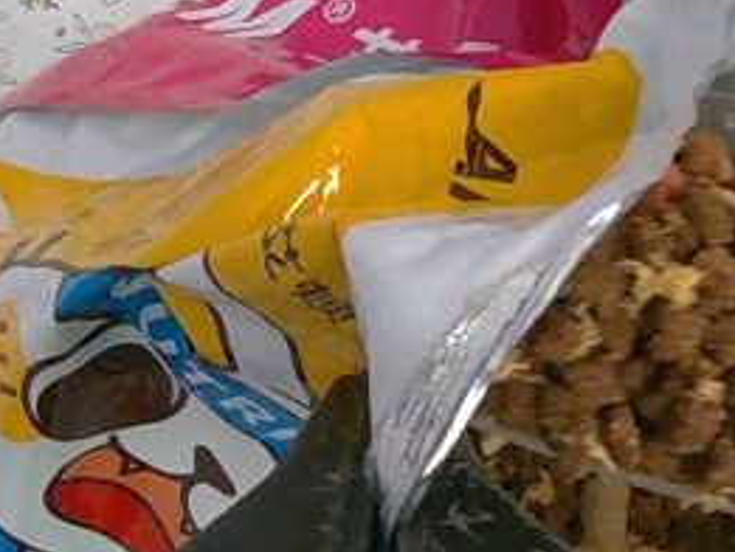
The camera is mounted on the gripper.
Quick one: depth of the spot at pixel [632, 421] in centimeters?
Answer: 15.7cm, roughly.
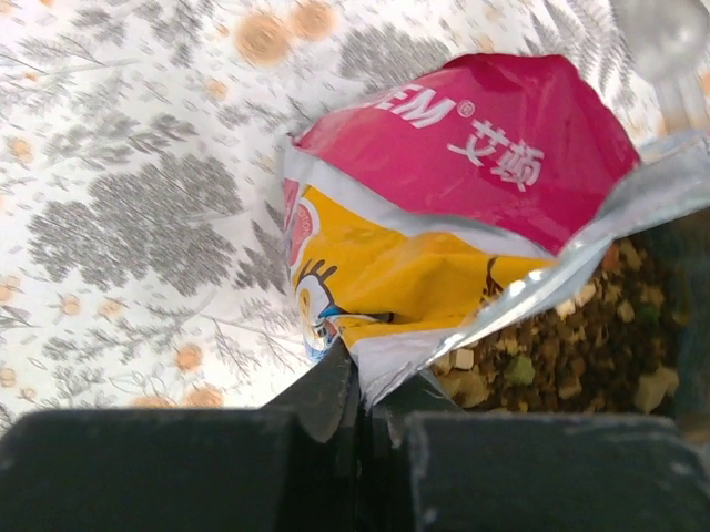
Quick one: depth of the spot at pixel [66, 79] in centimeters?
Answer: 35.0cm, roughly.
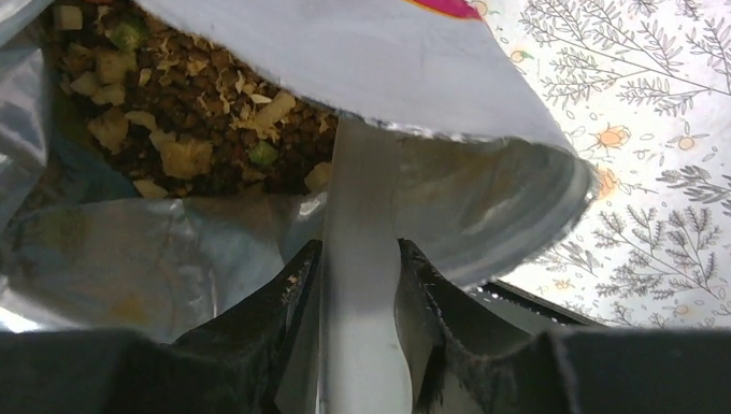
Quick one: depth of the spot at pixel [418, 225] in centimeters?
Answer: 16.5cm, roughly.
